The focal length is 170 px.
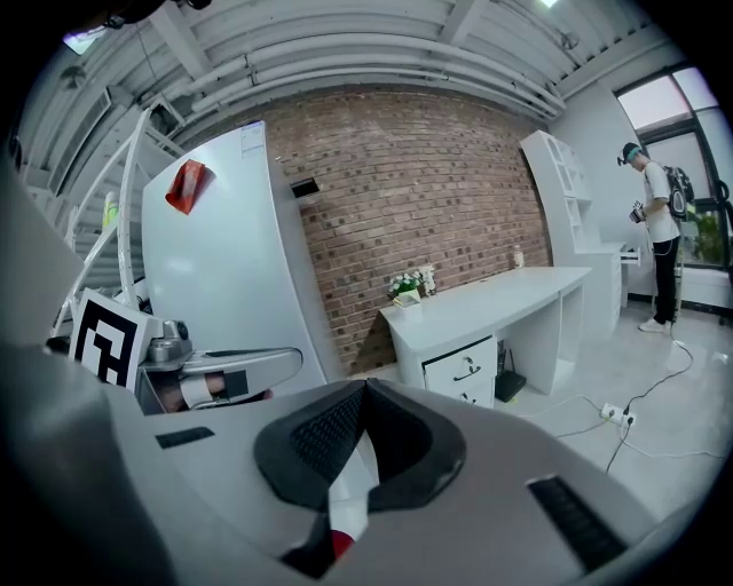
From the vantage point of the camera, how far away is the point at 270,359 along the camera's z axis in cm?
12.7

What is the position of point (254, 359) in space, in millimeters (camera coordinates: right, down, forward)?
(-89, 51, 119)

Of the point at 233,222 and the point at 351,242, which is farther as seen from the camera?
the point at 351,242

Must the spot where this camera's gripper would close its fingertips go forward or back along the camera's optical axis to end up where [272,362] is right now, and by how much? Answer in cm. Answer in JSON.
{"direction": "forward", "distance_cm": 2.1}

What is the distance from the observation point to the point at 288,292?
0.399 meters

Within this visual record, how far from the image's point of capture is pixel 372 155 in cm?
93.7

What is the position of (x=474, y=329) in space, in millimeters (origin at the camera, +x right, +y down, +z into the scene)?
(337, 106, 488)

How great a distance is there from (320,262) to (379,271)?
1.172 feet

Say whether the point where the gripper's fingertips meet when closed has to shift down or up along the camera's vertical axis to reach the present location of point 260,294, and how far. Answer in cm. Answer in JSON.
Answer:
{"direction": "up", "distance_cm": 5.4}

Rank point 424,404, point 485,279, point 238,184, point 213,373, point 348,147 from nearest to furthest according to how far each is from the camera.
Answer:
point 424,404, point 213,373, point 238,184, point 348,147, point 485,279

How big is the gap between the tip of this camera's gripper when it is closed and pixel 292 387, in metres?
0.421

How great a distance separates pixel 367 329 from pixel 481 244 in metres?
1.008

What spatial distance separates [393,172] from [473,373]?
3.856 feet

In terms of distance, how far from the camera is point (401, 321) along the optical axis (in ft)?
2.463

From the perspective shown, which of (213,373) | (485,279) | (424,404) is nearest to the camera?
(424,404)

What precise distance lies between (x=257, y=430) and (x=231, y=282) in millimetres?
452

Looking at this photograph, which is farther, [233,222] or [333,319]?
[333,319]

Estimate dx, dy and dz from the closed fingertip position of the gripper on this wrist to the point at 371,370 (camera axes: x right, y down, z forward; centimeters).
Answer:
(3.6, 44.7, 99.1)

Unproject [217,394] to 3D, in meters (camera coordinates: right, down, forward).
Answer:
(-0.115, 0.076, 0.096)

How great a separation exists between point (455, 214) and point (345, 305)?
952mm

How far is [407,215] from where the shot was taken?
3.309ft

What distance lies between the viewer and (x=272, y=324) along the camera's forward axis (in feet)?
1.306

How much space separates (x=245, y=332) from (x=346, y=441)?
17.05 inches

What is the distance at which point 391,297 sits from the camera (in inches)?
41.45

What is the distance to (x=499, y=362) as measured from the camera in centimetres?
103.3

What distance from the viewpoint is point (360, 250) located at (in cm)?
100.2
